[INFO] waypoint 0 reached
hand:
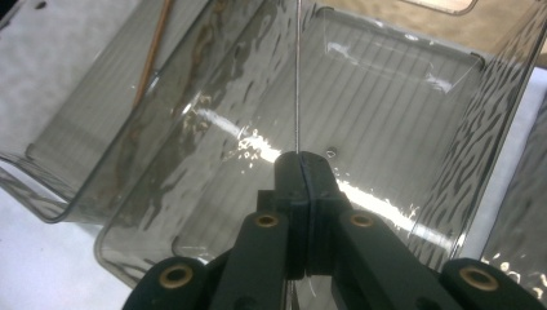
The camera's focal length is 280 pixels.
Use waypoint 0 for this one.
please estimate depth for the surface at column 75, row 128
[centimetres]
26.4
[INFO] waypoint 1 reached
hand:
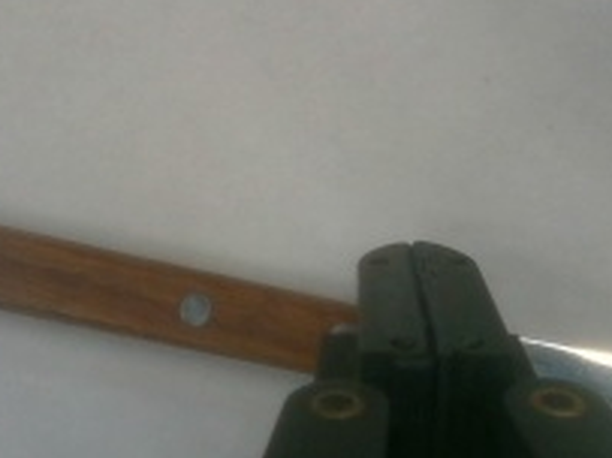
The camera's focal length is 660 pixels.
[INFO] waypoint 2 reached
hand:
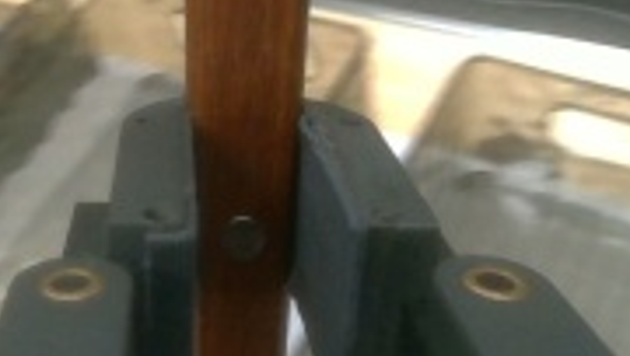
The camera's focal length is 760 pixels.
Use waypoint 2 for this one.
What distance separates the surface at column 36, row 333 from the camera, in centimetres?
6.0
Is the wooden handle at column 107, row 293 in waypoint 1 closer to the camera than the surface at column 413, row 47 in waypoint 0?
Yes
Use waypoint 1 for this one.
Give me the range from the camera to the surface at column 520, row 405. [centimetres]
6.4
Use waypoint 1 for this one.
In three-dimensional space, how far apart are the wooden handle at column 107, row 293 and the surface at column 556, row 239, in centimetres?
8.4
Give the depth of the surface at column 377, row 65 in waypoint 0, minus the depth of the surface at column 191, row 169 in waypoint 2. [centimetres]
15.5
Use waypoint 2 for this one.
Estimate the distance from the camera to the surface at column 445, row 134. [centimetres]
34.6
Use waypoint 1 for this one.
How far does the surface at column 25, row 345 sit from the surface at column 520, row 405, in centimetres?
10.5
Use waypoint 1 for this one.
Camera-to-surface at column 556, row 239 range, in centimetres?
11.7
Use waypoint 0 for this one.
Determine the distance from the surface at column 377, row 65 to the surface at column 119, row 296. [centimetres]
27.5
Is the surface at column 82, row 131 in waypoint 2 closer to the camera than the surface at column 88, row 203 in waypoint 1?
No
